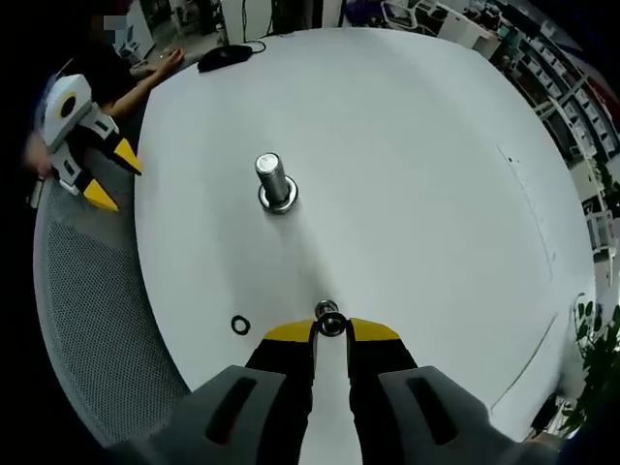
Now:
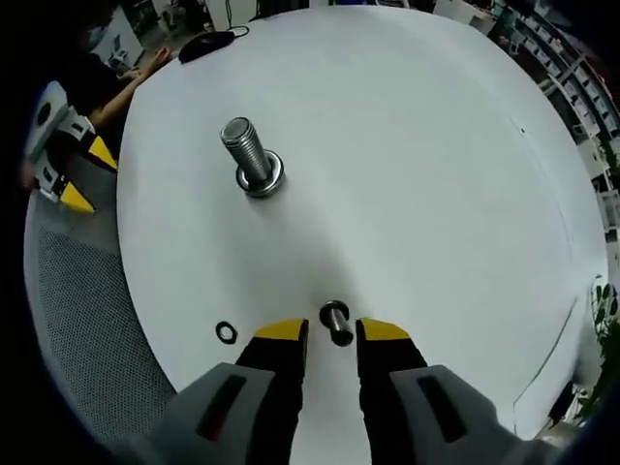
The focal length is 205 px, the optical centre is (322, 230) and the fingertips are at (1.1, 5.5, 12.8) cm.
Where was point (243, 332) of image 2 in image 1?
[254, 325]
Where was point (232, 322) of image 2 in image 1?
[246, 316]
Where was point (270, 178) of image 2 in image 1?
[287, 200]
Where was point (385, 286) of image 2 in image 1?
[372, 292]
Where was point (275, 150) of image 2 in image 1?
[291, 176]
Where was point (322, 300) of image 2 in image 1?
[317, 300]
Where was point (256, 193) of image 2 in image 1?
[273, 210]
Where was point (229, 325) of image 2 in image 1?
[243, 319]
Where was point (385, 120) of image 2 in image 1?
[384, 151]
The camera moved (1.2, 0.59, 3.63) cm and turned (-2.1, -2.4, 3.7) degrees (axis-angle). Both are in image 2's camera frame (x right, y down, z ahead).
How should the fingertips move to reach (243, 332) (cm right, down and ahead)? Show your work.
Match in image 1: (254, 325)
Lens distortion: too large to triangulate
Depth by eye ~ 13.6 cm
Right of the camera ~ -6.1 cm
Down from the camera ~ 7.9 cm
From the fingertips = (right, down, depth) - fingertips = (-6.1, 7.9, 13.6) - (1.1, 5.5, 12.8) = (-7.2, 2.4, 0.8) cm
Would the fingertips close on that exact spot? no
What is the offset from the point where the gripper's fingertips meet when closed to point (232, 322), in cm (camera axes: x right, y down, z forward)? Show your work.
Match in image 1: (246, 316)
Lens distortion: too large to triangulate
Depth by eye ~ 13.7 cm
Right of the camera ~ -7.0 cm
Down from the camera ~ 7.2 cm
From the fingertips = (right, down, depth) - fingertips = (-7.0, 7.2, 13.7) - (1.1, 5.5, 12.8) = (-8.1, 1.7, 0.9) cm
Would the fingertips close on that exact spot? no
